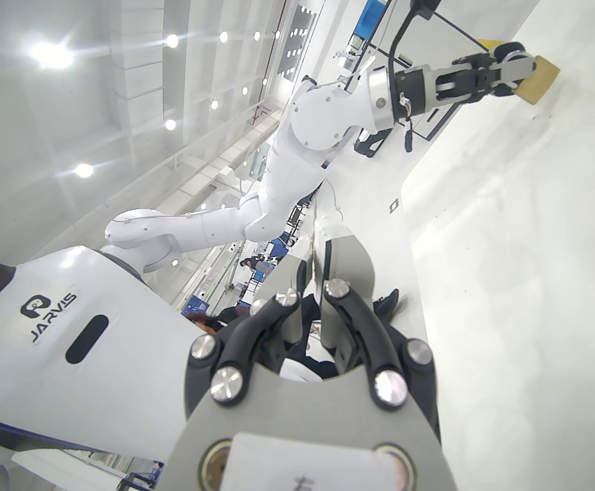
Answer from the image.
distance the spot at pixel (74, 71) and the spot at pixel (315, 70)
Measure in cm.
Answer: roughly 440.8 centimeters
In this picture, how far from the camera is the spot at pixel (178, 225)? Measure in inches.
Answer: Estimated at 20.3 inches.
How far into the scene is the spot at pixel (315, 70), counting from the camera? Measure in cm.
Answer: 500.5 centimeters or so.
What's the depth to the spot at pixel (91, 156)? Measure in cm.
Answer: Depth: 288.6 centimeters.
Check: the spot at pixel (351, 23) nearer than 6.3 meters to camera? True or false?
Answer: True.
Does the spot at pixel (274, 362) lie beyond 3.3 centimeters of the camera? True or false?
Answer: True.
